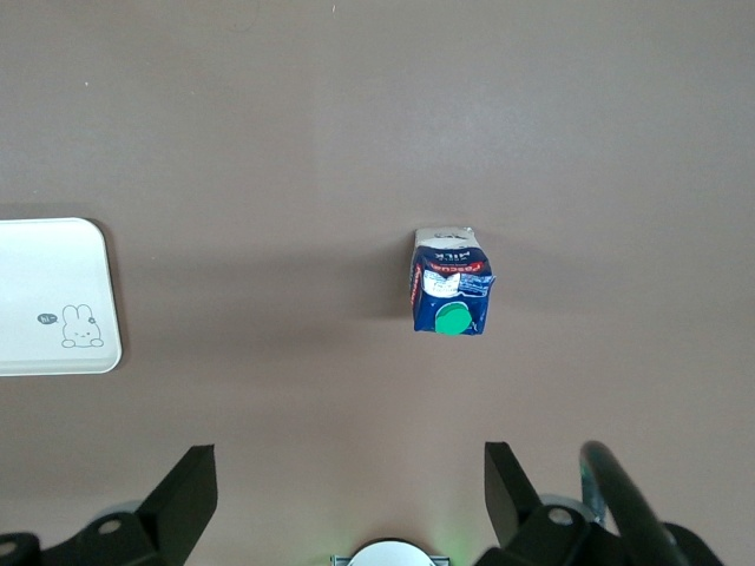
The distance from the fingertips to the milk carton @ (448,297) is 26.6 centimeters.
